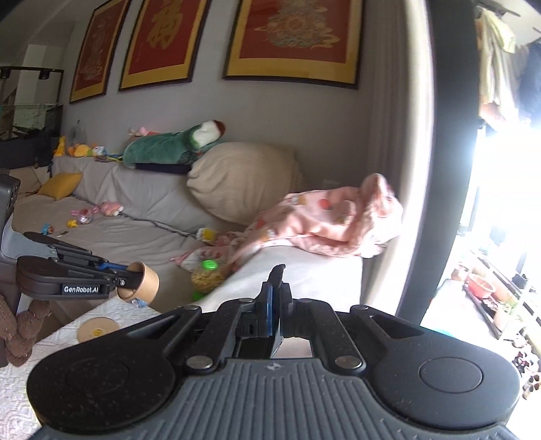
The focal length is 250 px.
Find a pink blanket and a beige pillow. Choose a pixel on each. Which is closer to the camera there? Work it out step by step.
Pink blanket: pixel (325, 223), depth ≈ 55.4 cm
Beige pillow: pixel (243, 179), depth ≈ 95.7 cm
Compare the depths: 55.4 < 95.7
Closer: pink blanket
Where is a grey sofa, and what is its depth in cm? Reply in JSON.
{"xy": [128, 234], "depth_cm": 97.1}
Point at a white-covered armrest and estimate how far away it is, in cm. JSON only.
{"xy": [304, 274], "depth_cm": 48.4}
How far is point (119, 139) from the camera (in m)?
1.424
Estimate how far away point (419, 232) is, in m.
0.656
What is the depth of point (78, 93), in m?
1.519
